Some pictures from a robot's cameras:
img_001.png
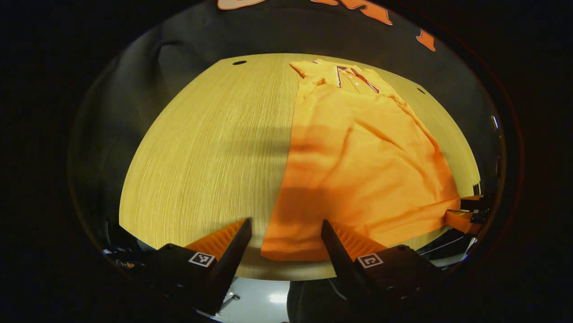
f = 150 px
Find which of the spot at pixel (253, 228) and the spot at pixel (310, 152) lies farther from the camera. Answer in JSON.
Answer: {"estimate": "spot at pixel (310, 152)"}
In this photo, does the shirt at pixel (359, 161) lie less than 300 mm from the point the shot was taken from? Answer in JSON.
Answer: {"estimate": true}
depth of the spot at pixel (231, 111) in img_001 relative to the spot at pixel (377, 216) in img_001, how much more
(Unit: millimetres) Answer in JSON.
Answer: {"estimate_mm": 111}
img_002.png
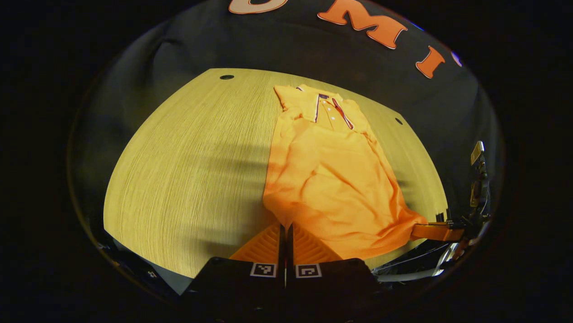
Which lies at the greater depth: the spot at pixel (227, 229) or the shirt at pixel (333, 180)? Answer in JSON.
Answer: {"estimate": "shirt at pixel (333, 180)"}
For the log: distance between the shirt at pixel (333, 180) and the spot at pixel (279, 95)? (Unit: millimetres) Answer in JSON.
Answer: {"estimate_mm": 321}
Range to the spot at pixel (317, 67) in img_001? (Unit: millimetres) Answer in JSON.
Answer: {"estimate_mm": 344}
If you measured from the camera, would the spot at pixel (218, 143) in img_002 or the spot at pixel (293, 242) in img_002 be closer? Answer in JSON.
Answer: {"estimate": "spot at pixel (293, 242) in img_002"}
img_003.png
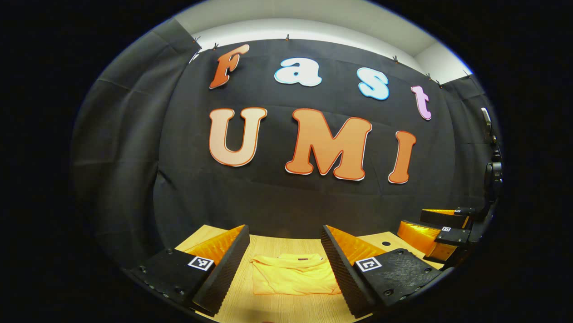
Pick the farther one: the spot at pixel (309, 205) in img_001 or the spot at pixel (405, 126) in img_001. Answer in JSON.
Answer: {"estimate": "spot at pixel (405, 126) in img_001"}
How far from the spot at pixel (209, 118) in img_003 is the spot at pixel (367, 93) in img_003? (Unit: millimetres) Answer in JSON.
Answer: {"estimate_mm": 842}
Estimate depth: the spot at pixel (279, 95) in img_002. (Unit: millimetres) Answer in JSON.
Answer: {"estimate_mm": 396}
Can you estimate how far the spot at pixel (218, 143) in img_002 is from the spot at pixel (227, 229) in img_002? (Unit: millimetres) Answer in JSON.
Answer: {"estimate_mm": 178}
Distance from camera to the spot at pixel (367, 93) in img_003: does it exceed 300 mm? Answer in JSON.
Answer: {"estimate": true}
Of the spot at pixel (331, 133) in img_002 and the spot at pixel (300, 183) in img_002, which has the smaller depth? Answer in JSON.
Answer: {"estimate": "spot at pixel (300, 183) in img_002"}
